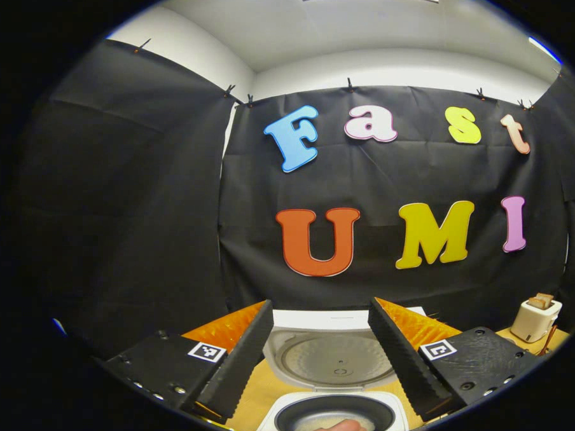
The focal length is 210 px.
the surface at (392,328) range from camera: 9 centimeters
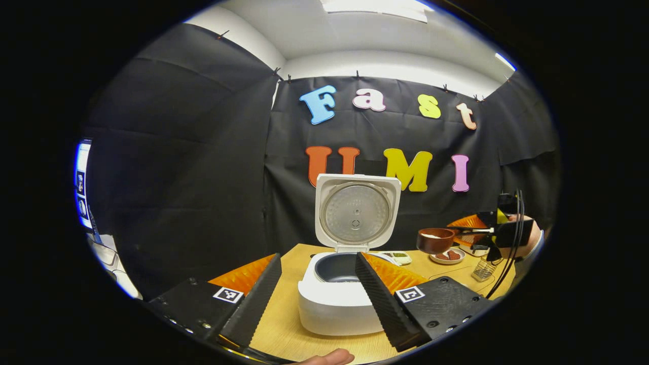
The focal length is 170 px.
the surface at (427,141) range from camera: 85 centimeters
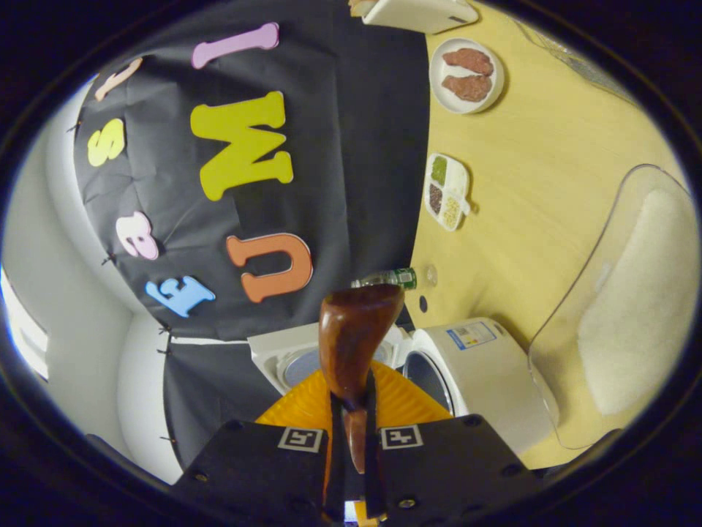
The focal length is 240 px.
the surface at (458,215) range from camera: 43 centimeters
